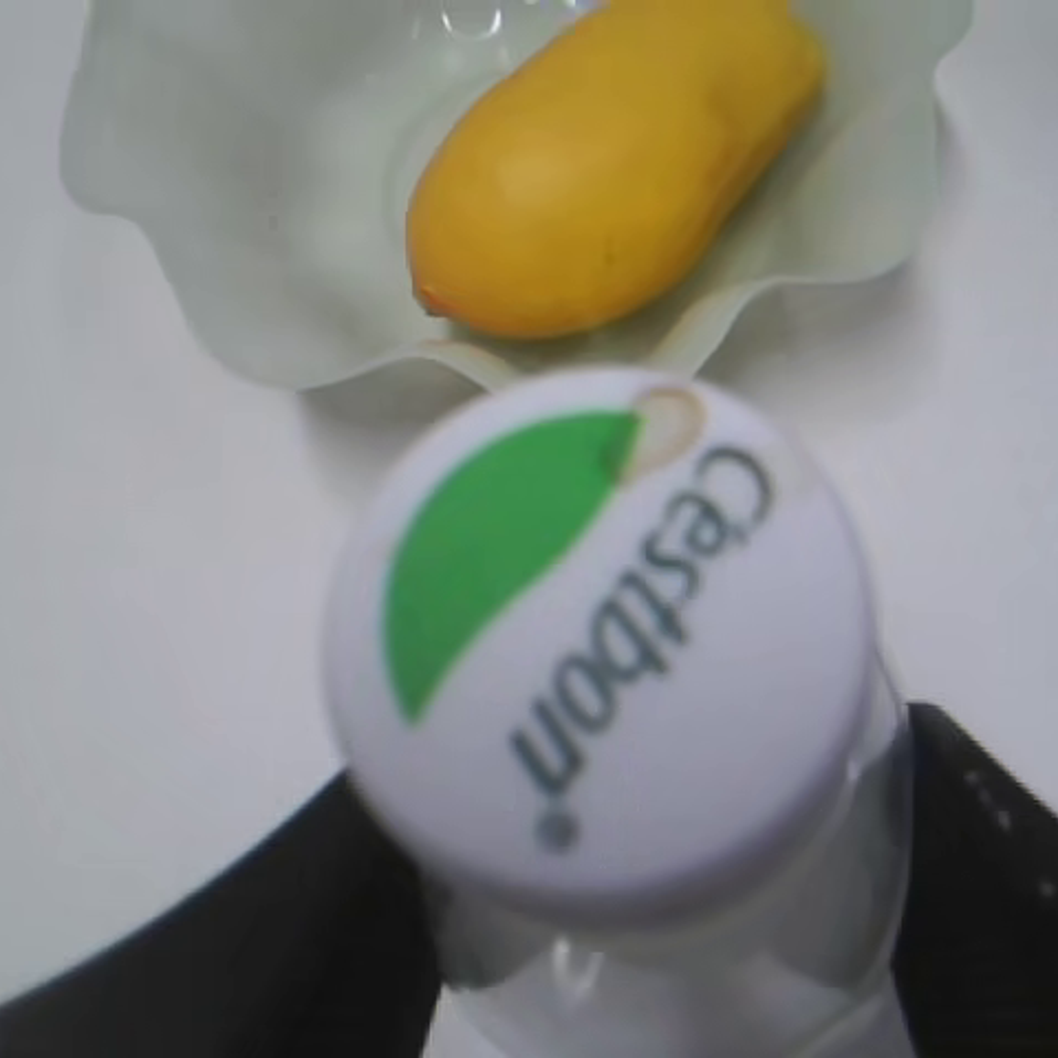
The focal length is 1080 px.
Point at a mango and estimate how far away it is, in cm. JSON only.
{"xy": [616, 153], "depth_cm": 24.0}
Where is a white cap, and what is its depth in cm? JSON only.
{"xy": [602, 638], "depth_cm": 6.4}
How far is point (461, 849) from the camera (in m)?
0.06
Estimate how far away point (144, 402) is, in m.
0.28
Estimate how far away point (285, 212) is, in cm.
28.6
